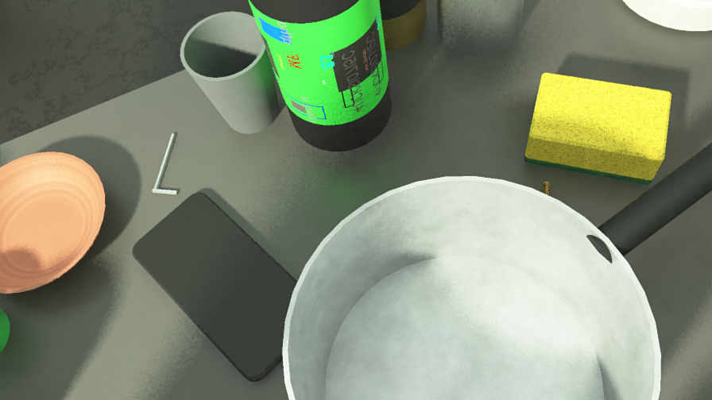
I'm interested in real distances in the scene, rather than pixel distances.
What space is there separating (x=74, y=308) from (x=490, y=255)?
324 mm

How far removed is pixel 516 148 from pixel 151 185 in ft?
1.007

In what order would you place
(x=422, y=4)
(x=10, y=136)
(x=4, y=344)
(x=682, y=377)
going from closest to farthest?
1. (x=682, y=377)
2. (x=4, y=344)
3. (x=422, y=4)
4. (x=10, y=136)

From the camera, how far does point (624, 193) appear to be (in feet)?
1.687

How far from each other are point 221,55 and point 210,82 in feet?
0.213

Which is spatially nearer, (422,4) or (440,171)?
(440,171)

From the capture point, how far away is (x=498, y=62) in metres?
0.586

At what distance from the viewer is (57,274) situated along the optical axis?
1.671 ft

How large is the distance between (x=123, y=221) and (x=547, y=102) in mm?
355

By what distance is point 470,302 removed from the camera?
0.484 meters

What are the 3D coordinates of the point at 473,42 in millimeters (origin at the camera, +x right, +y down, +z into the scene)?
(101, -136, 577)

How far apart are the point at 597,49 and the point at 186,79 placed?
0.368 m

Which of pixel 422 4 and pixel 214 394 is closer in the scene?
pixel 214 394

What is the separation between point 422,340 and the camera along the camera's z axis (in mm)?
476

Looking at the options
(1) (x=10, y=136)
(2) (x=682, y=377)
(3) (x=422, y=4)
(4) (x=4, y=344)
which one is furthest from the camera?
(1) (x=10, y=136)

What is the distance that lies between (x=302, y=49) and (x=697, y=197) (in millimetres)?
259

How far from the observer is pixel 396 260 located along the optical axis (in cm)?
48.8

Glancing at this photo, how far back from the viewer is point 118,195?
1.866ft

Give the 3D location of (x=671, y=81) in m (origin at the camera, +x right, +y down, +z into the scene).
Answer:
(0.261, -0.099, 0.556)

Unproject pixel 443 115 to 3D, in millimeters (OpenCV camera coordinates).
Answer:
(74, -72, 567)

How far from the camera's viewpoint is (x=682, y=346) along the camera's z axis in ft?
1.498

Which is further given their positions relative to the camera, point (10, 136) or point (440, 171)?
point (10, 136)

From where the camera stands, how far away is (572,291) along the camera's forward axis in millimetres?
453
